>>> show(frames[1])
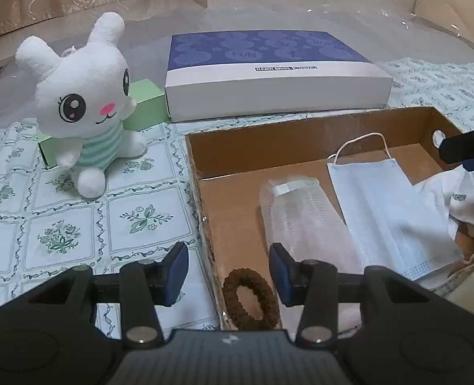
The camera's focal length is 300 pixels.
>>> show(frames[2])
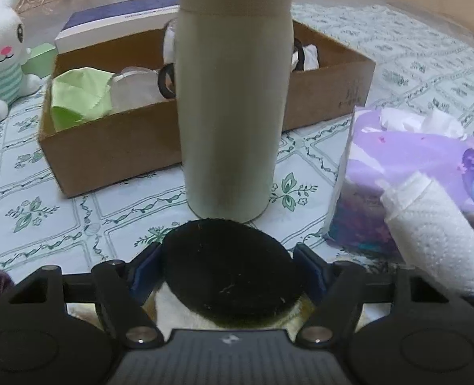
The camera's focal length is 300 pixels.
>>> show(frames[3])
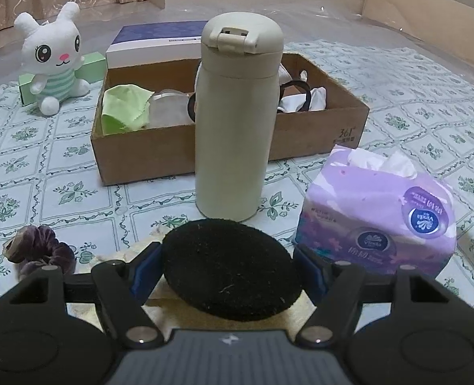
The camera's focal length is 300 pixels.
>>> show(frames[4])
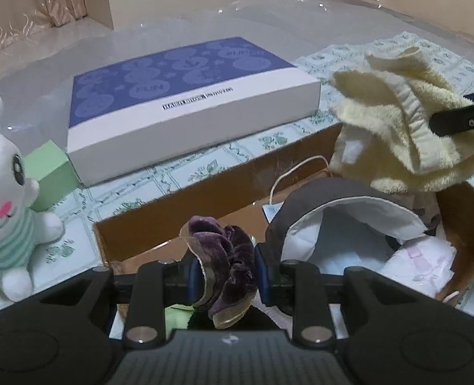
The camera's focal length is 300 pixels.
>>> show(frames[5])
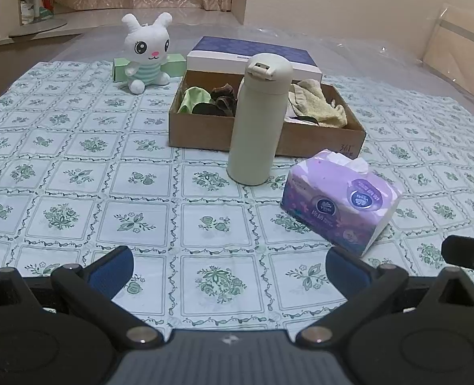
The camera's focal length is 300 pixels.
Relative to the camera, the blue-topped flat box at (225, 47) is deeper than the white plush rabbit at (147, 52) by 20.8 cm.
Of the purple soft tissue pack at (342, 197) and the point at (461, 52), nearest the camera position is the purple soft tissue pack at (342, 197).
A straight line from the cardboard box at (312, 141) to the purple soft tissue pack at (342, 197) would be 17.6 cm long.
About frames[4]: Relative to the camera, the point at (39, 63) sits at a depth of 72.6 cm.
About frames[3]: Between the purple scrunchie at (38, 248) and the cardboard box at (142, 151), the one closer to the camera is the purple scrunchie.
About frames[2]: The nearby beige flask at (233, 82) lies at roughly 14.1 cm from the camera.
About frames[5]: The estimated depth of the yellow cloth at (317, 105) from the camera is 54.5 cm.
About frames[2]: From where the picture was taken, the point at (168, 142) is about 23.2 cm away.
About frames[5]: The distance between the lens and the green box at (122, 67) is 65.9 cm.
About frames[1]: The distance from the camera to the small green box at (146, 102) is 38.7 cm.
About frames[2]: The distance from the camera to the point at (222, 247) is 13.9 cm.
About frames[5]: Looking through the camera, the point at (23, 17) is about 129.4 cm away.
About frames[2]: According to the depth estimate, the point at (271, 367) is 5.0 cm from the camera.
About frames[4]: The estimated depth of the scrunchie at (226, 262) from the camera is 13.6 cm.
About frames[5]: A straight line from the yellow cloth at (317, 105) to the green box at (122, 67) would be 48.0 cm long.
